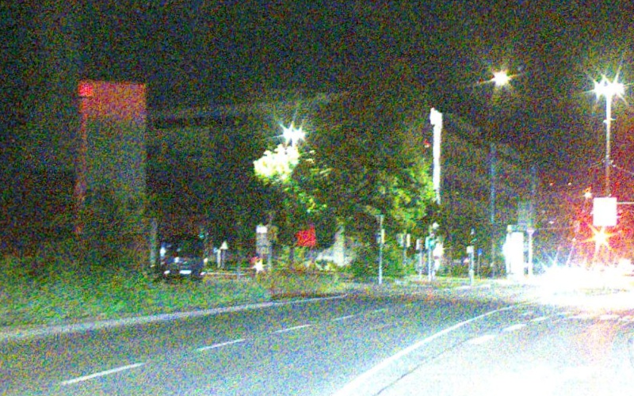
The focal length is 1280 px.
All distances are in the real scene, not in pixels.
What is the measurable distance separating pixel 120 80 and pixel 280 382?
6590 centimetres

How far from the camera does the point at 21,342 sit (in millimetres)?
22329

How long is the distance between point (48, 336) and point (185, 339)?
8.36 feet

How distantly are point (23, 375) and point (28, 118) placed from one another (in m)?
23.2

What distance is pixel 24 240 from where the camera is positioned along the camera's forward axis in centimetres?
4724

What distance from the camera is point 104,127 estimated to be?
8051 cm

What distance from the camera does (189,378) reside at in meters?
16.7

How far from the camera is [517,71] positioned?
31472 millimetres

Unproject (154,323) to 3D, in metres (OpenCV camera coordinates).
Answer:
(-3.64, 2.71, 29.28)

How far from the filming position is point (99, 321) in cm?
2719

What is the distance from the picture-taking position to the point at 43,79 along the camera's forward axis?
40.2 meters

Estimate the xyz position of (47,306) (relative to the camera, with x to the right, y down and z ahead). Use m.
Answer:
(-5.26, 2.04, 25.76)

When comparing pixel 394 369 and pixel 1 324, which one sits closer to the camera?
pixel 394 369

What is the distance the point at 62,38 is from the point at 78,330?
2525 cm

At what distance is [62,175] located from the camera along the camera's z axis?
159 feet

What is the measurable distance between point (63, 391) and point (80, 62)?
35.3m

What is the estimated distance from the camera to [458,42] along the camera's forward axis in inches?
1080

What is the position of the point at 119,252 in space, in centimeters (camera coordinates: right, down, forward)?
(-442, 117, 2938)

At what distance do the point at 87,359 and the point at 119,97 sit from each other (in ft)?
205

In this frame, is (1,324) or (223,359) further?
(1,324)
